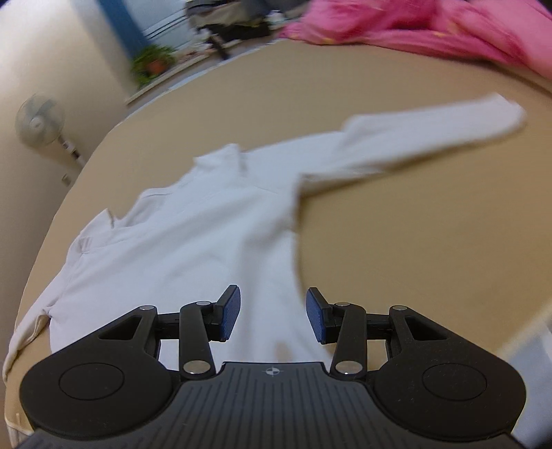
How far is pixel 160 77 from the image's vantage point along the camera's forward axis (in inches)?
65.02

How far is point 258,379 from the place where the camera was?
0.055 m

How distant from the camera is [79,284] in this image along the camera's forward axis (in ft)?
1.177

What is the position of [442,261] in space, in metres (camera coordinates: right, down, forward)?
(0.165, 0.028, 0.213)

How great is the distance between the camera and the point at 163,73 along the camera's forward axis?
176.5cm

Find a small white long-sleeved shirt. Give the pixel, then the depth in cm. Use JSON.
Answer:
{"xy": [193, 235], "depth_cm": 32.3}

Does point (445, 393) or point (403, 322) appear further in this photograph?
point (403, 322)

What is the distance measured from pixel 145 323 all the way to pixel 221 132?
547 millimetres

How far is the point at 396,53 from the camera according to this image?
1.958 feet

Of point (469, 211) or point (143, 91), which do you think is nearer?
point (469, 211)

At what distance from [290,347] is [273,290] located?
60 mm

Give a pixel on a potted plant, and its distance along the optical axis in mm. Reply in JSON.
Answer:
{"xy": [150, 63], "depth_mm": 1747}

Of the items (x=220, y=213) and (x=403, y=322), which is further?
(x=220, y=213)

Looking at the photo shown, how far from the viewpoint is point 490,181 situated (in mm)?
241

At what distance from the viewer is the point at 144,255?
340 millimetres

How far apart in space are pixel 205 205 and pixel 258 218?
0.290ft

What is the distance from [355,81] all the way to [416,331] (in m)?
0.615

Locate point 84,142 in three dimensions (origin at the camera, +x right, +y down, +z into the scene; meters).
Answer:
(-1.641, -0.776, 1.699)

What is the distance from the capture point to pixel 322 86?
1.811 feet

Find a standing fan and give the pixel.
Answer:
[39, 121]
